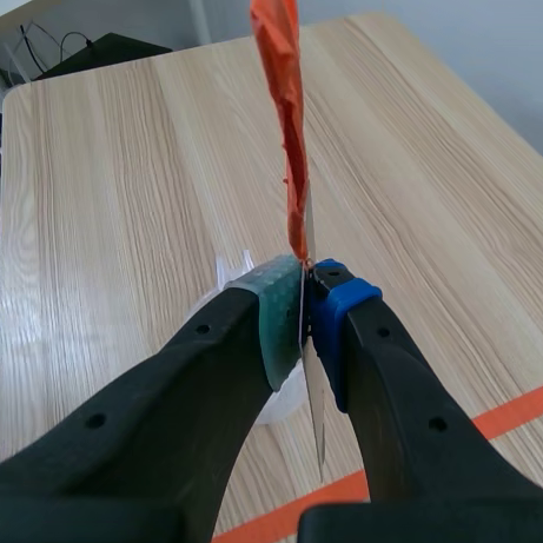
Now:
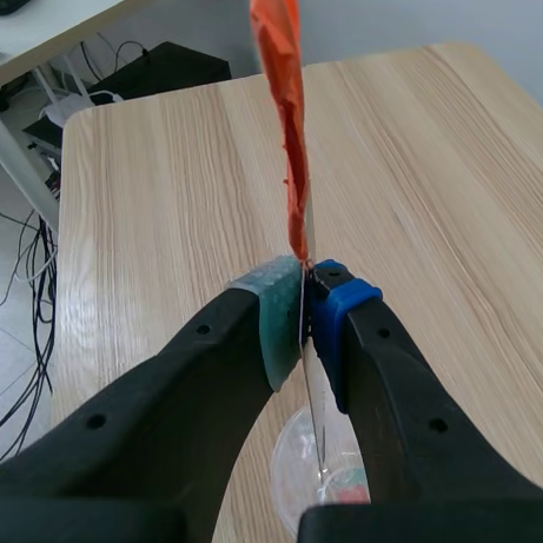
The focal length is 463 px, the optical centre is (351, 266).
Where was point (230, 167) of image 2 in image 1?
[163, 130]
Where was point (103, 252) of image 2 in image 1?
[44, 207]
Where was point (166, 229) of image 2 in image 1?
[104, 184]
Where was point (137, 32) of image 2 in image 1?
[77, 20]
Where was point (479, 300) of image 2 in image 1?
[384, 227]
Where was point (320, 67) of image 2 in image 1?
[248, 41]
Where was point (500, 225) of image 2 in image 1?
[404, 166]
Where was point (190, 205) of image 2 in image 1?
[125, 163]
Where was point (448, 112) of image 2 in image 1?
[363, 74]
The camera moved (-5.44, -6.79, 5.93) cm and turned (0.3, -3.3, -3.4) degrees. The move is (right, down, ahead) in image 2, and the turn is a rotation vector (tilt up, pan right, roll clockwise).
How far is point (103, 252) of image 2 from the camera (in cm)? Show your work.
In image 1: (44, 207)
Lens distortion: small
With the camera's turn undone = (44, 207) rotated by (-0.3, 3.3, 3.4) degrees = (85, 195)
Disparity in y = 195 - 252 = -57 px
Pixels from centre = 195 - 266 = -71 px
Depth = (focal length · move down - pixels from centre · move ahead) / disparity = (463 · (-6.79) - (-71) · 5.93) / (-57) = (-3143.77 - (-421.03)) / (-57) = -2722.74 / (-57) = 47.8 cm
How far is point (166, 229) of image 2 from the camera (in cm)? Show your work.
In image 1: (104, 184)
Lens distortion: small
With the camera's turn undone = (104, 184) rotated by (-0.3, 3.3, 3.4) degrees = (142, 175)
Disparity in y = 175 - 229 = -54 px
Pixels from centre = 175 - 266 = -91 px
Depth = (focal length · move down - pixels from centre · move ahead) / disparity = (463 · (-6.79) - (-91) · 5.93) / (-54) = (-3143.77 - (-539.63)) / (-54) = -2604.14 / (-54) = 48.2 cm
